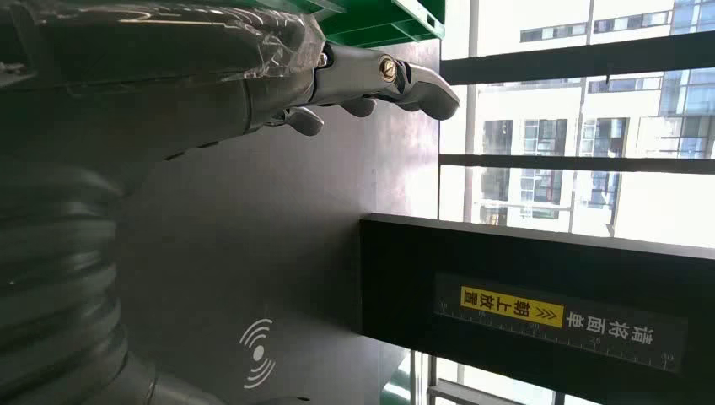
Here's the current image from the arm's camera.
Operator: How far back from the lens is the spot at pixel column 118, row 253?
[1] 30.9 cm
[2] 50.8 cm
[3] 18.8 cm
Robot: 3
